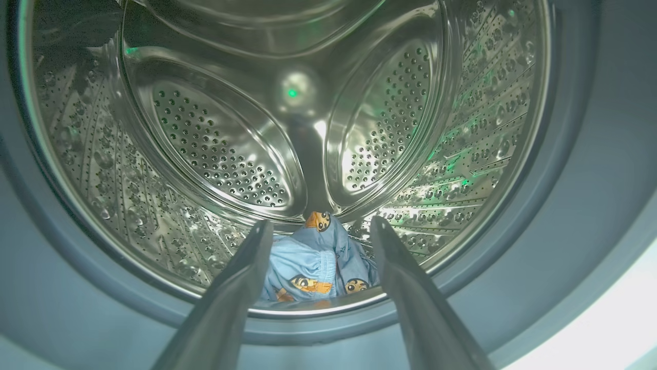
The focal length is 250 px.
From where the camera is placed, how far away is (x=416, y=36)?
0.337 metres

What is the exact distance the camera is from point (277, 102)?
1.207 feet

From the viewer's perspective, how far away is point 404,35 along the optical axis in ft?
1.105

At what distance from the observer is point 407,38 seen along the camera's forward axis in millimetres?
340
